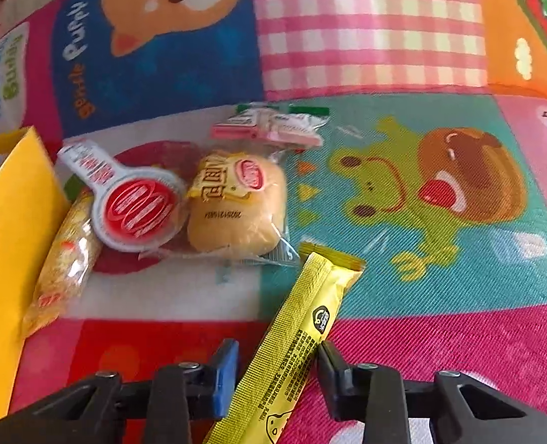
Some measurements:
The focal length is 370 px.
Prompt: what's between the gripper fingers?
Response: a long yellow wrapped stick

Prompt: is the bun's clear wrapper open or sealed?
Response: sealed

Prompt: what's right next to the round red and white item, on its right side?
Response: the wrapped bun

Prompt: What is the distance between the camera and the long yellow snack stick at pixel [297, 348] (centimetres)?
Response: about 12.7 centimetres

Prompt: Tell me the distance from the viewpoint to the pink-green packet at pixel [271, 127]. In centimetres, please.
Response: about 23.5 centimetres

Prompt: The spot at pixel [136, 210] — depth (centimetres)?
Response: about 21.4 centimetres

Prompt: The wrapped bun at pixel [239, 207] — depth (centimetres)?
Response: about 18.9 centimetres

